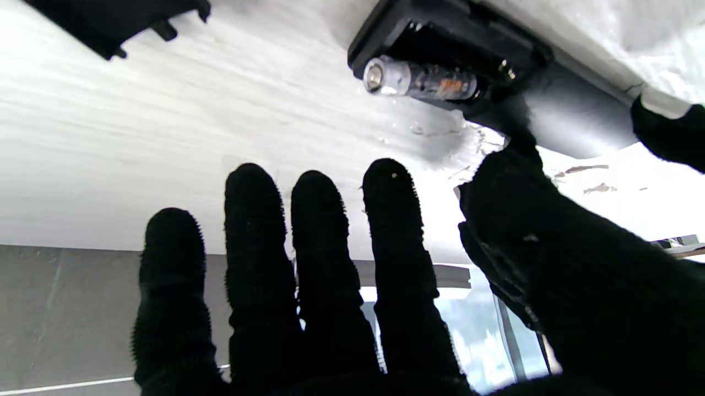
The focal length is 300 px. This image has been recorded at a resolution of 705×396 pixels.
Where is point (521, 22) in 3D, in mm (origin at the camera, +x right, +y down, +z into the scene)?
(55, -56, 94)

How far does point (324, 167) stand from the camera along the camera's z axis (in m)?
0.184

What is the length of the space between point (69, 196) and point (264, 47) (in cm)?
19.3

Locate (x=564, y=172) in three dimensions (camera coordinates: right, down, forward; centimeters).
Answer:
(15.6, -1.9, 21.6)

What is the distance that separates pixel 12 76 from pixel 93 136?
3.9 centimetres

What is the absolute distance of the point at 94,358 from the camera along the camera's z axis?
13.08 inches

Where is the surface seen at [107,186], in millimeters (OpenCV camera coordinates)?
(-152, -8, 188)

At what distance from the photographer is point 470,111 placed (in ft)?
0.399

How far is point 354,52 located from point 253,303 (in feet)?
0.273

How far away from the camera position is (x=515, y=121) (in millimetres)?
128

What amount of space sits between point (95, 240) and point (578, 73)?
40.7 centimetres

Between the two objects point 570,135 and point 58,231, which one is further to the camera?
point 58,231

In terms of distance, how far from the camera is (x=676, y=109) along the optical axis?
0.108 m

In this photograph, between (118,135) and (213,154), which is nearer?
(118,135)

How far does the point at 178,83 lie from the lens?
10.9cm

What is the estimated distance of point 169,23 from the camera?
0.084 meters

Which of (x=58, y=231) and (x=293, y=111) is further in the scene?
(x=58, y=231)

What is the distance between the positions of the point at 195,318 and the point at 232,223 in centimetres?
3.4

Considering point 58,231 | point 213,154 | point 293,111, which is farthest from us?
point 58,231

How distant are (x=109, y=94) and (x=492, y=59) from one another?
13.7cm

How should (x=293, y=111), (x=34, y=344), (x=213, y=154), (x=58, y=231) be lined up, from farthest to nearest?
1. (x=34, y=344)
2. (x=58, y=231)
3. (x=213, y=154)
4. (x=293, y=111)

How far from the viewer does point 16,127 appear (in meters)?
0.126

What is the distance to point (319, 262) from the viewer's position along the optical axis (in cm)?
9.6
